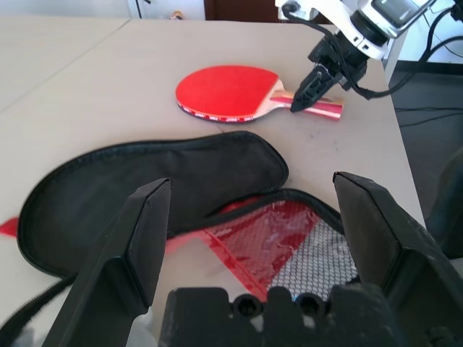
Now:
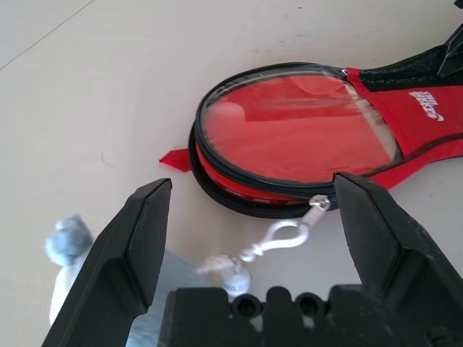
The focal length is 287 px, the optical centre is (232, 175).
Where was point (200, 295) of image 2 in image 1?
on the gripper
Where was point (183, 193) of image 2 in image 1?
hidden
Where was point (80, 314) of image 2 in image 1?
on the gripper
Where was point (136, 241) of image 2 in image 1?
on the gripper
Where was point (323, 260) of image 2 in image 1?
hidden
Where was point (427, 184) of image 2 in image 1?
hidden
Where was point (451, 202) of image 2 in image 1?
hidden
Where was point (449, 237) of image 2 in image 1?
hidden
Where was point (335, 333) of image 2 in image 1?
on the gripper
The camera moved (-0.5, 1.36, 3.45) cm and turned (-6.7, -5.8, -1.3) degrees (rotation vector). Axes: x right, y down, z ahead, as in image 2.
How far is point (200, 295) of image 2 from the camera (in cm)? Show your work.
In image 1: it moves with the camera, so can't triangulate
Depth ~ 6.7 cm
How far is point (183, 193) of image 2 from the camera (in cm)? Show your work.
In image 1: hidden, so can't triangulate
Depth ~ 24.3 cm
